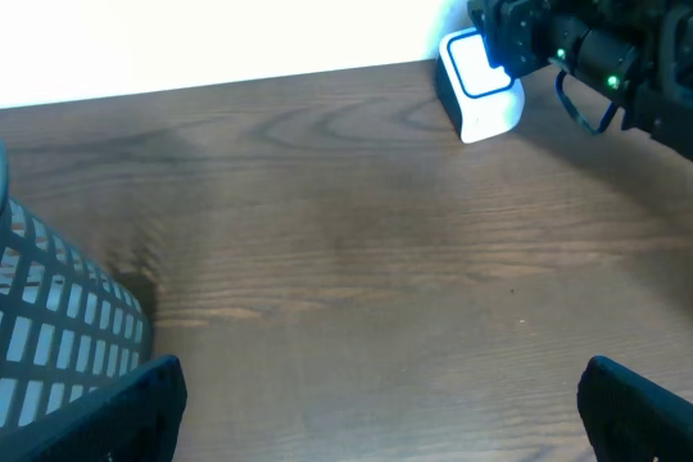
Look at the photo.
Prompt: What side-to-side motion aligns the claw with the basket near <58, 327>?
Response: left: 0.224 m

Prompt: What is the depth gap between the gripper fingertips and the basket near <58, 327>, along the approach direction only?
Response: ~0.158 m

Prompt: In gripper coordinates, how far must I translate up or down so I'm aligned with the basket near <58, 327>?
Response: down: 0.115 m

